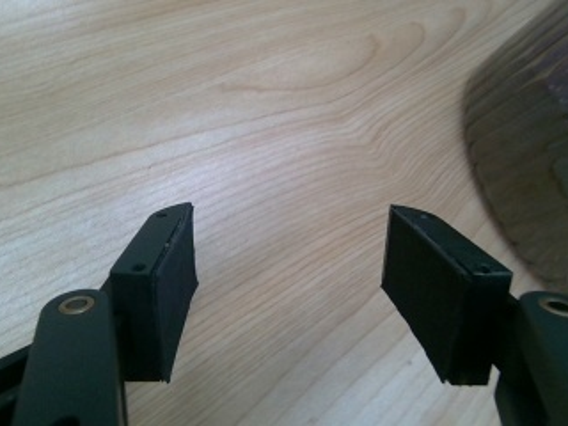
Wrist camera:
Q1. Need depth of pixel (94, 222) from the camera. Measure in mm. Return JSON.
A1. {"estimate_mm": 113}

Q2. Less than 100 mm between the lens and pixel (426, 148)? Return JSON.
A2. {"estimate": false}

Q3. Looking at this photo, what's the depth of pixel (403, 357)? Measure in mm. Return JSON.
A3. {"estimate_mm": 143}

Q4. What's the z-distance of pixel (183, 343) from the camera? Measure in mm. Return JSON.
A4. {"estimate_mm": 113}

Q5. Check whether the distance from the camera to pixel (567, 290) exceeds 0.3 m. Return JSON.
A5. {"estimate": false}

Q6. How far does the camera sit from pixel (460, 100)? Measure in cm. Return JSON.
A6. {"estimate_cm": 21.5}

